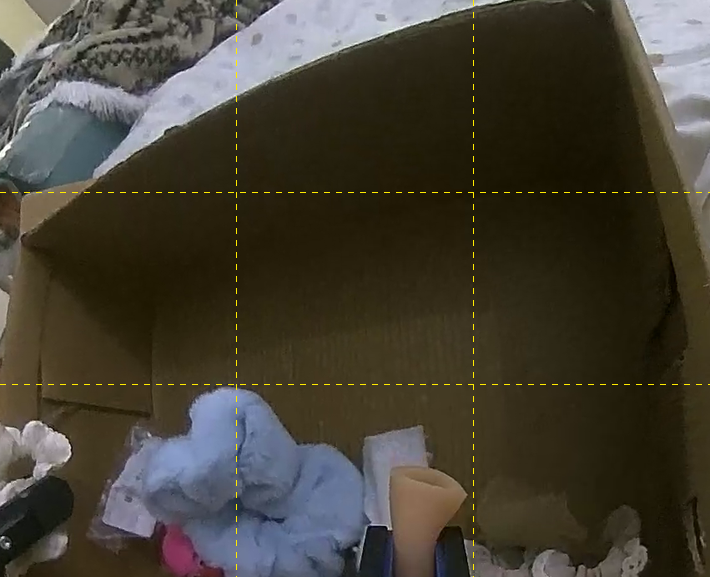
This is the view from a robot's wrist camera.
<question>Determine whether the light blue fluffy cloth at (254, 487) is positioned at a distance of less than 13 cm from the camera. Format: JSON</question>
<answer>{"result": false}</answer>
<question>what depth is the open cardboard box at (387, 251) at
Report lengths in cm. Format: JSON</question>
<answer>{"result_cm": 24.4}</answer>
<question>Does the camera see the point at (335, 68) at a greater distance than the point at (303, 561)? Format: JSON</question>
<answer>{"result": false}</answer>
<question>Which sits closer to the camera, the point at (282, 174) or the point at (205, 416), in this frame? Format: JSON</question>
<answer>{"result": "point at (205, 416)"}</answer>
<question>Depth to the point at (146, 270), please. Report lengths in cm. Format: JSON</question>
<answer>{"result_cm": 28.5}</answer>
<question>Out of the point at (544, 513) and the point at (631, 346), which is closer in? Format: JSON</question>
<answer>{"result": "point at (544, 513)"}</answer>
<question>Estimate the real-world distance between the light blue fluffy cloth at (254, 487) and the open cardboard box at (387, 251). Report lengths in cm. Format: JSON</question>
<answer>{"result_cm": 12.3}</answer>
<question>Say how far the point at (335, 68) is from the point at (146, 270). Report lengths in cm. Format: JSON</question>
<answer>{"result_cm": 18.0}</answer>
